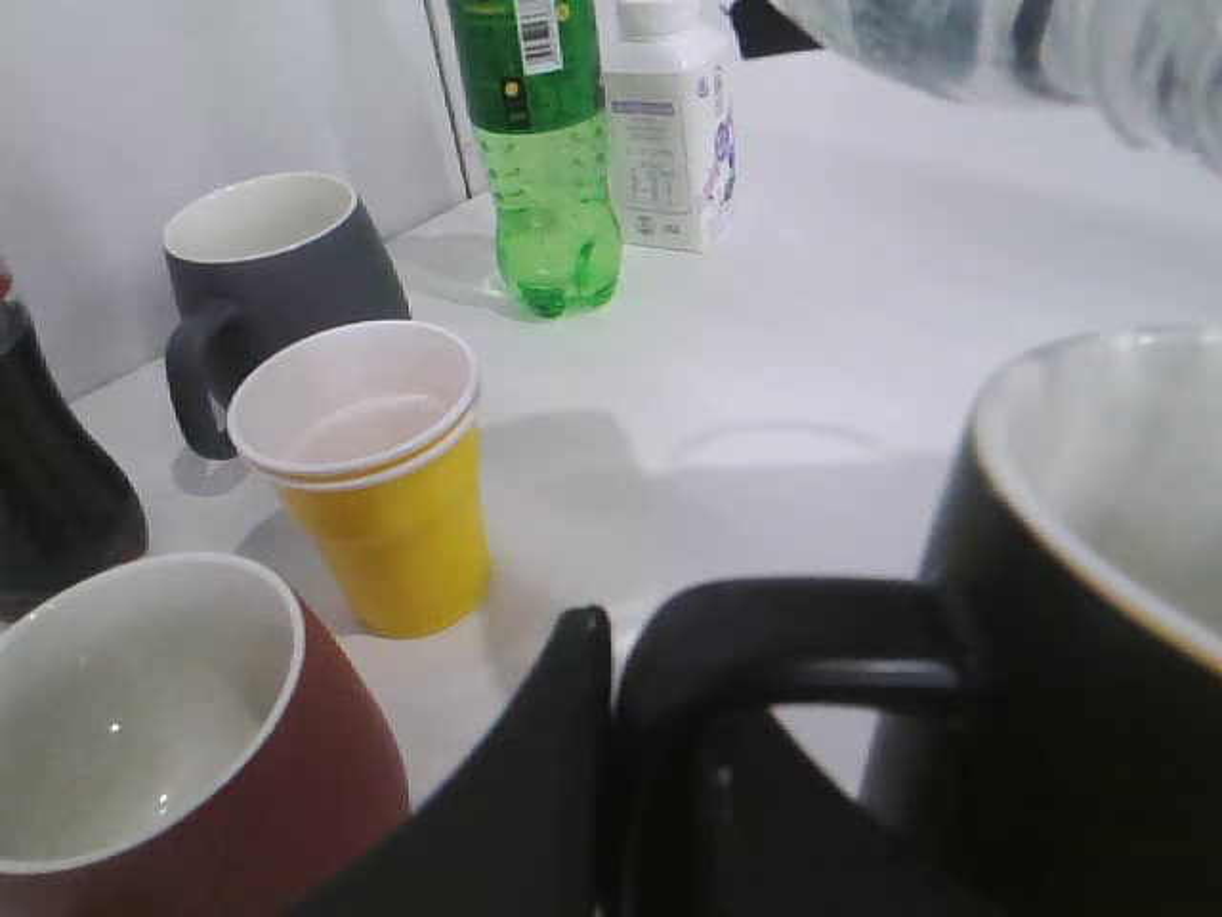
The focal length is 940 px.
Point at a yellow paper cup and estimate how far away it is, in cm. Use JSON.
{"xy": [373, 478], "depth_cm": 25.7}
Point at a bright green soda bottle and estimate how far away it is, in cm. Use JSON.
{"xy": [535, 153], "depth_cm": 42.8}
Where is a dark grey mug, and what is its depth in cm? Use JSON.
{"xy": [268, 277], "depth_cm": 36.1}
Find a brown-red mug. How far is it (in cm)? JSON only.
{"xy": [153, 765], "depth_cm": 24.6}
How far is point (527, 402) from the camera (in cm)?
42.1
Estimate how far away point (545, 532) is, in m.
0.348
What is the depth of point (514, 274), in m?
0.473
